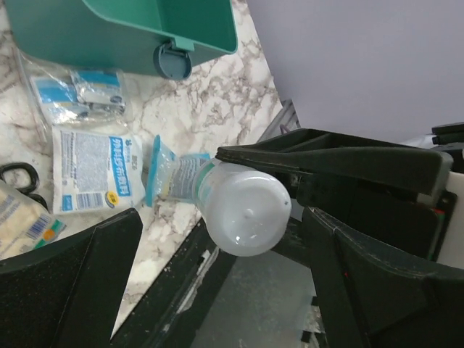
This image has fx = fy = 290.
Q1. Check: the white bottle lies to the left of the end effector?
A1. Nope.

